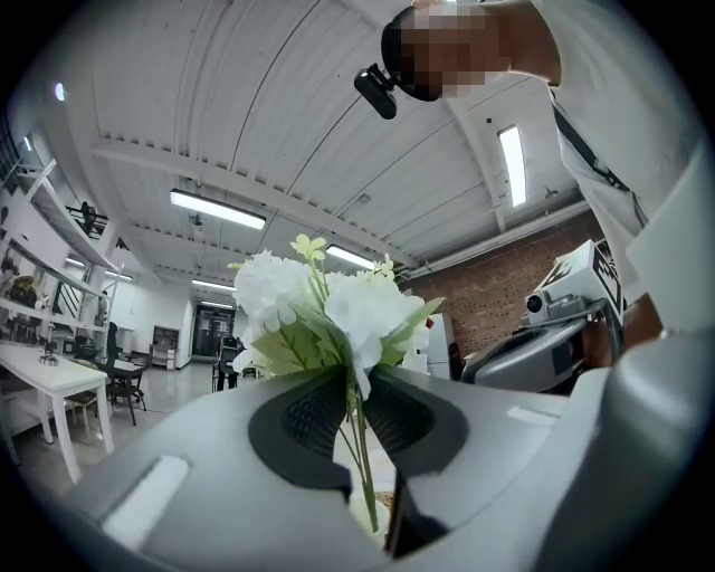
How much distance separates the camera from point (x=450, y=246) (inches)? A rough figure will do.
Around 133 inches.

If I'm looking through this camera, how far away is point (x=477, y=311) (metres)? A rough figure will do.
2.92 metres.

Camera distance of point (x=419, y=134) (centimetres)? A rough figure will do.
Roughly 133 centimetres from the viewpoint.

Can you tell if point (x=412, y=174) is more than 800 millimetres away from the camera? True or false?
true

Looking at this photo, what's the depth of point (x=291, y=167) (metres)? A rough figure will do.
I'd say 1.62 metres.

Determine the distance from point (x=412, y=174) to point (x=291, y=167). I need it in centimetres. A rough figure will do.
About 144 centimetres.

